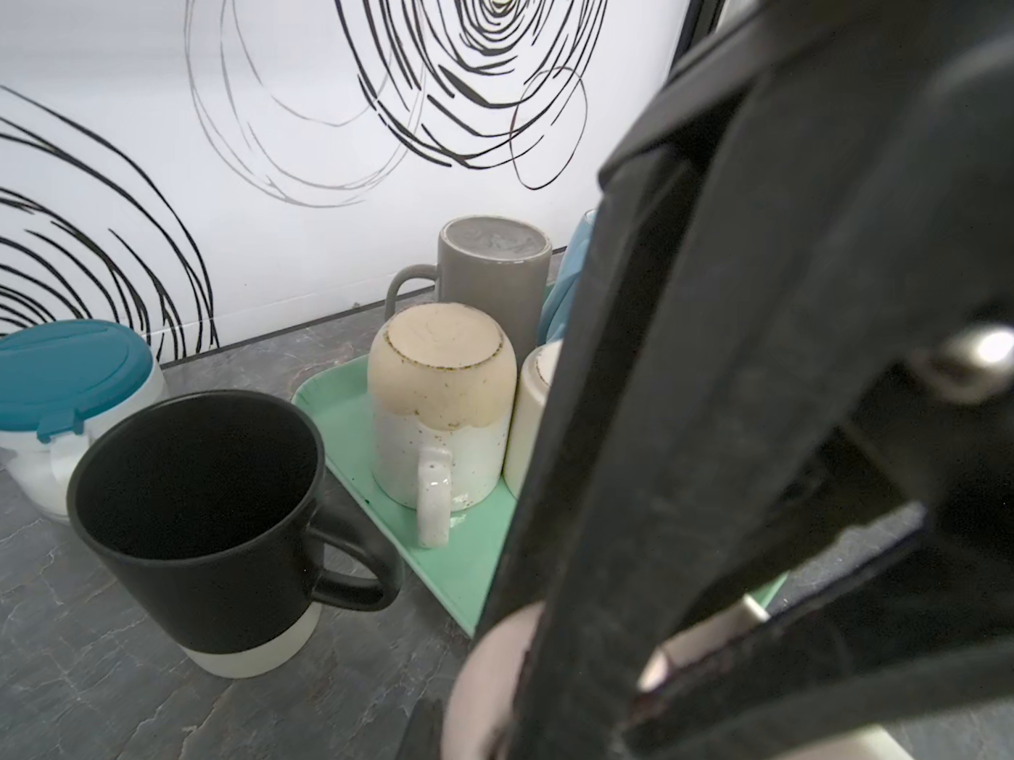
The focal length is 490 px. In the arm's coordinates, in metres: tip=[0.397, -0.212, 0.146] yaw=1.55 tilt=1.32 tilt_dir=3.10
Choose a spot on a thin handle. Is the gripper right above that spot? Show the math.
Thin handle: at (345, 530)
Where the gripper would land: (455, 723)
Error right in the picture ≈ -0.039 m
Error up in the picture ≈ 0.086 m
Picture right, in the arm's axes = (cos(yaw), sin(yaw)) = (cos(1.55), sin(1.55)) = (0.021, 1.000)
Picture up, in the arm's axes = (-sin(yaw), cos(yaw)) = (-1.000, 0.021)
Move = error right × picture right + error up × picture up = -0.039 × (0.021, 1.000) + 0.086 × (-1.000, 0.021) = (-0.087, -0.037) m
New position = tip + move = (0.397, -0.212) + (-0.087, -0.037) = (0.310, -0.249) m
Distance to move = √((-0.087)² + (-0.037)²) = 0.095 m
Lined up (within 0.02 m)? 0.095 ≥ 0.02, so no
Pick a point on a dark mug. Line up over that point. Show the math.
Dark mug: at (157, 497)
Where the gripper would land: (455, 723)
Error right in the picture ≈ -0.127 m
Error up in the picture ≈ 0.113 m
Picture right, in the arm's axes = (cos(yaw), sin(yaw)) = (cos(1.55), sin(1.55)) = (0.021, 1.000)
Picture up, in the arm's axes = (-sin(yaw), cos(yaw)) = (-1.000, 0.021)
Move = error right × picture right + error up × picture up = -0.127 × (0.021, 1.000) + 0.113 × (-1.000, 0.021) = (-0.116, -0.125) m
New position = tip + move = (0.397, -0.212) + (-0.116, -0.125) = (0.281, -0.337) m
Distance to move = √((-0.116)² + (-0.125)²) = 0.171 m
Already lined up (within 0.02 m)? 0.171 ≥ 0.02, so no
